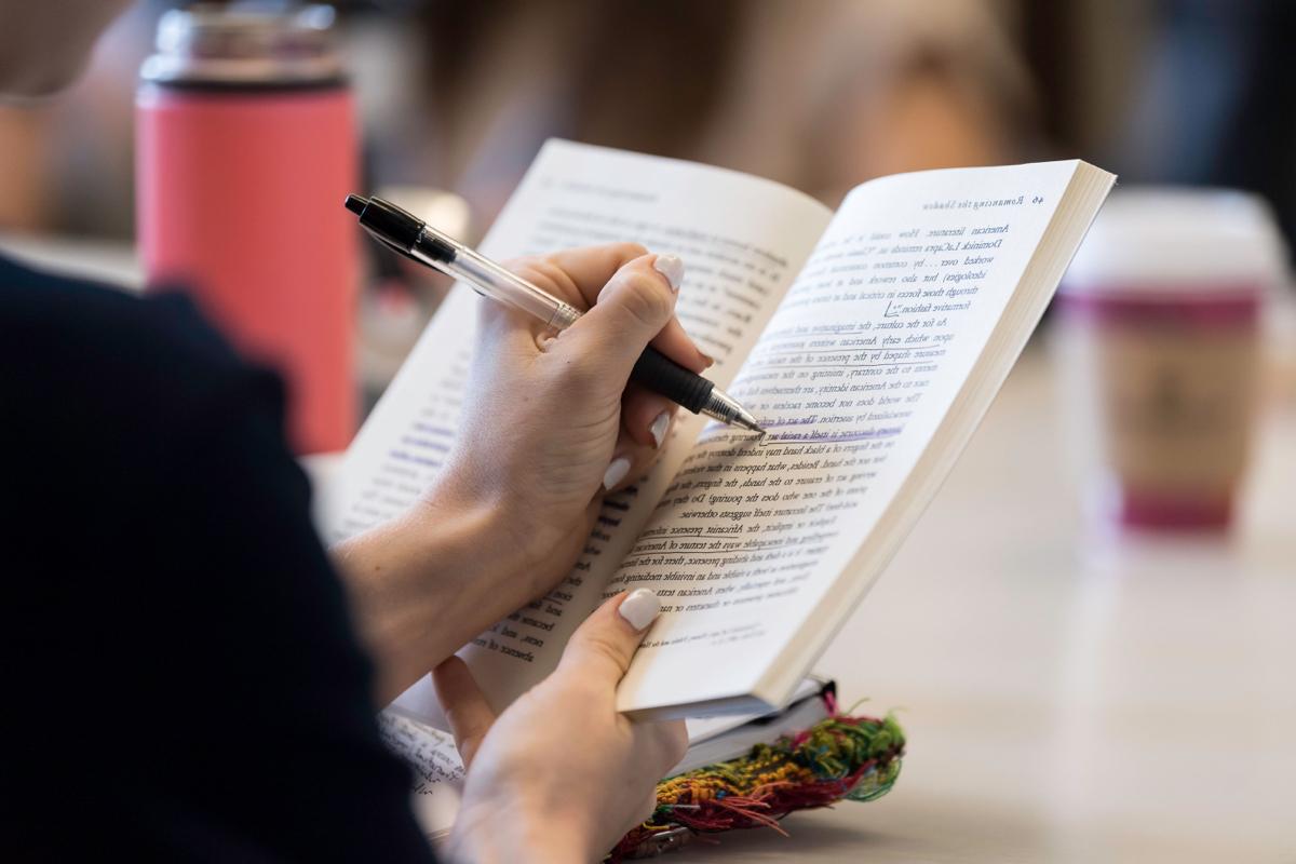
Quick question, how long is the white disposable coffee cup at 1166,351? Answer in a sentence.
The estimated length of the white disposable coffee cup at 1166,351 is 5.6in.
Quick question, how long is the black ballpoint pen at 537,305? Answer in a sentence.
The estimated length of the black ballpoint pen at 537,305 is 5.6in.
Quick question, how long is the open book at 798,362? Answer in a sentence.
The estimated length of the open book at 798,362 is 10.0in.
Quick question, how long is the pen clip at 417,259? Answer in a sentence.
The estimated length of the pen clip at 417,259 is 1.7in.
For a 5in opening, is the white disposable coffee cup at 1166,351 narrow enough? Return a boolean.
true
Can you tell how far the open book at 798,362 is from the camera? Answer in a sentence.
The open book at 798,362 lies at roughly 29.8in from the camera.
